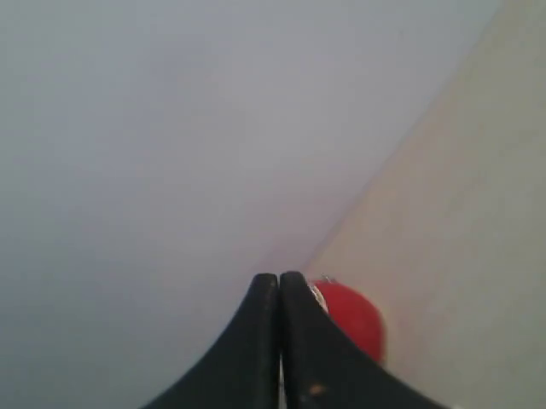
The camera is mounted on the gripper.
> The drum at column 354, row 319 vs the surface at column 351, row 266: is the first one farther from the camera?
No
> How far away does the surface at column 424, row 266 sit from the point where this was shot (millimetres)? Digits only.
479
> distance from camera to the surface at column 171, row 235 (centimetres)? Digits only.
56.0
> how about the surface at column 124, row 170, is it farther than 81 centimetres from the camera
No
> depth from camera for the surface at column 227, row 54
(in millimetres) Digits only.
441
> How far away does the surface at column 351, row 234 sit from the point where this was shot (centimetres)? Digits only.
60.6
